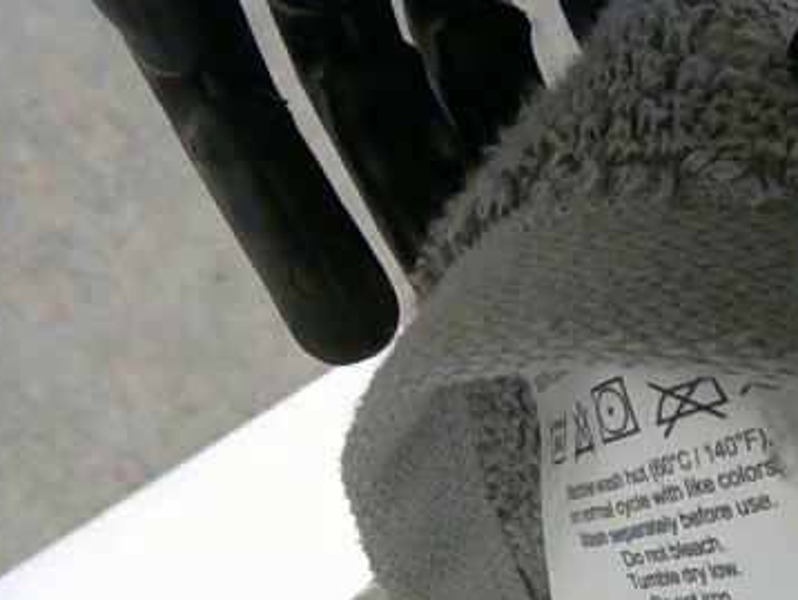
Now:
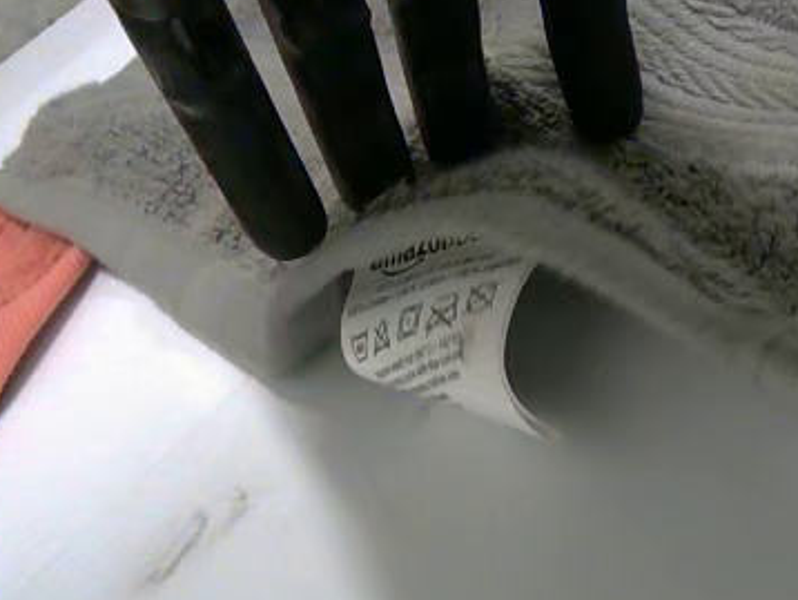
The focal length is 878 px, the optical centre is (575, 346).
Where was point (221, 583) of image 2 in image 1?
out of view
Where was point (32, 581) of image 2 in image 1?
out of view
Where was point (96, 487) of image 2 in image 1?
out of view
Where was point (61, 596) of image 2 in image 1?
out of view
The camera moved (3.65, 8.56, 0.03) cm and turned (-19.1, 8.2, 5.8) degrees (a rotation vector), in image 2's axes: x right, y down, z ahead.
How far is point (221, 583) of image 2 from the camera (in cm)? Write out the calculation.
Match in image 1: out of view, so can't triangulate
Depth by eye ≈ 20.0 cm
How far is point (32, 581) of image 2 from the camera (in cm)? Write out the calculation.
Match in image 1: out of view, so can't triangulate
Depth by eye ≈ 21.6 cm
